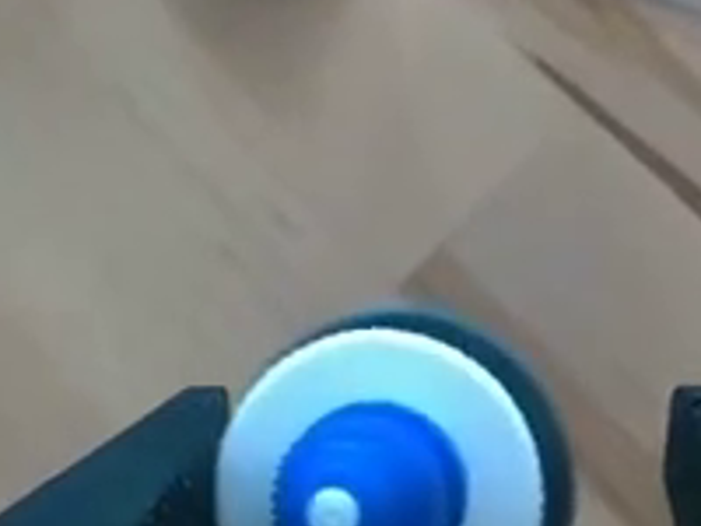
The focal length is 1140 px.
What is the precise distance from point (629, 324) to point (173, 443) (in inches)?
4.32

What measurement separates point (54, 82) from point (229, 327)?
55 millimetres

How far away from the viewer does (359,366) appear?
9.4 cm

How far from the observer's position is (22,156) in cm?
20.4

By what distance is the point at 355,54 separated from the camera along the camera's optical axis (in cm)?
19.8

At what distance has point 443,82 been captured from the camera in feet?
0.640

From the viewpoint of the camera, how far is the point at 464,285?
0.622 ft

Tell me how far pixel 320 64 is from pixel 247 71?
0.013 metres

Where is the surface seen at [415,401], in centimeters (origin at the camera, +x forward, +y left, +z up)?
(9.2, -0.5, -1.1)

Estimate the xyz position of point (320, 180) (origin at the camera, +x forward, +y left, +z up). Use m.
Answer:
(0.196, 0.005, 0.014)

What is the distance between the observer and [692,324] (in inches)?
7.23

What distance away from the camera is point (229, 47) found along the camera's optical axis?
0.202m

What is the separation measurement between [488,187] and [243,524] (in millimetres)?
109

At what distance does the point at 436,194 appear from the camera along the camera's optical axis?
19.3 centimetres

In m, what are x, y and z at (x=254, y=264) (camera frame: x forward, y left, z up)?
(0.195, 0.016, 0.000)

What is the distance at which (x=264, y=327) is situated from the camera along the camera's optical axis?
194 mm

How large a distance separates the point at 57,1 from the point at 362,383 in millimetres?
139
